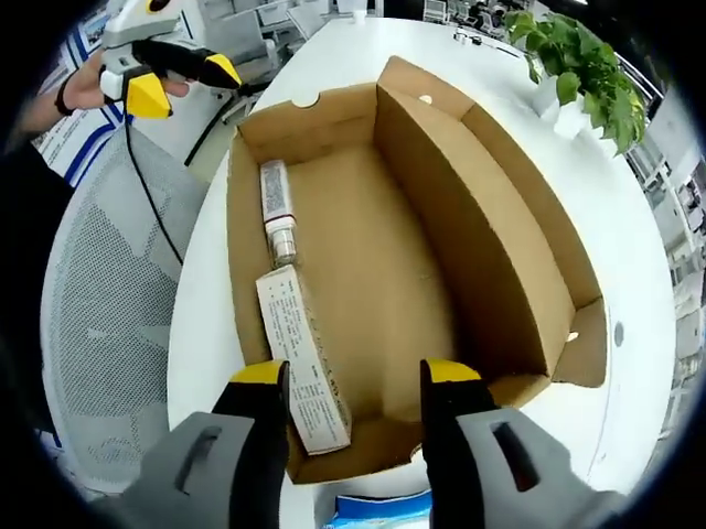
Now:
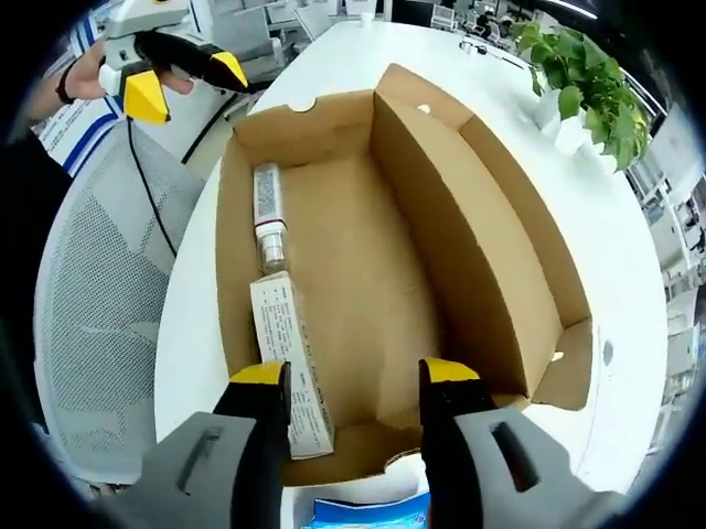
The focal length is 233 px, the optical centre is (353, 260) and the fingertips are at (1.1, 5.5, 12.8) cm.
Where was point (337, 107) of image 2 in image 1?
[340, 101]
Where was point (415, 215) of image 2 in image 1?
[423, 204]
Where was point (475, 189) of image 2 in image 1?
[482, 174]
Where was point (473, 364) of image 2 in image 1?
[482, 355]
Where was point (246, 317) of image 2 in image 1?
[257, 313]
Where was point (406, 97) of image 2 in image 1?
[408, 88]
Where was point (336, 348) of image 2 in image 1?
[349, 339]
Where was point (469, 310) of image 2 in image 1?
[483, 294]
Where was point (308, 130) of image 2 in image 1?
[312, 125]
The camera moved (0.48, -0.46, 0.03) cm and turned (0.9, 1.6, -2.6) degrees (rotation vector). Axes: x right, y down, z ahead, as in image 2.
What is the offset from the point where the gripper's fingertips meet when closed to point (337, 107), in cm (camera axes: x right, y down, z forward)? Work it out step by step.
Match in image 1: (340, 101)
Lens distortion: too large to triangulate
Depth ≈ 19.8 cm
Right of the camera ≈ -1.7 cm
Down from the camera ≈ -15.5 cm
From the fingertips = (right, down, depth) − fingertips = (-1.7, -15.5, 19.8) − (1.1, 5.5, 12.8) = (-2.8, -21.0, 7.0) cm
Between the fingers? no
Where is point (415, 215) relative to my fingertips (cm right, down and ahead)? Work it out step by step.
Match in image 1: (423, 204)
Lens distortion: small
Without the rotation = (423, 204) rotated by (-0.9, -1.6, 2.6) degrees = (418, 211)
Shift in y = 211 − 215 = -4 px, too small to triangulate
Depth ≈ 20.1 cm
Right of the camera ≈ 5.5 cm
Down from the camera ≈ -4.0 cm
From the fingertips = (right, down, depth) − fingertips = (5.5, -4.0, 20.1) − (1.1, 5.5, 12.8) = (4.4, -9.5, 7.3) cm
Between the fingers? no
